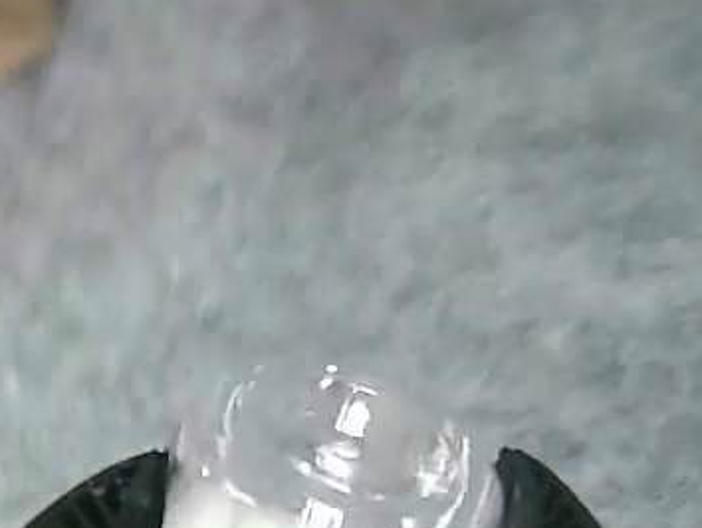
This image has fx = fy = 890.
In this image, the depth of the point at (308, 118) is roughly 7 inches.
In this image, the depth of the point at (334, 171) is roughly 7 inches.
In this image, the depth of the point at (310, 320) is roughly 7 inches.
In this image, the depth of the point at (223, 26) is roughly 7 inches.
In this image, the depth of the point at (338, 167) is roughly 7 inches.
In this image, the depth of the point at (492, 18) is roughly 6 inches.
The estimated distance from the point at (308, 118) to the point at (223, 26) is 1 inch.
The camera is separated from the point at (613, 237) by 7 inches.
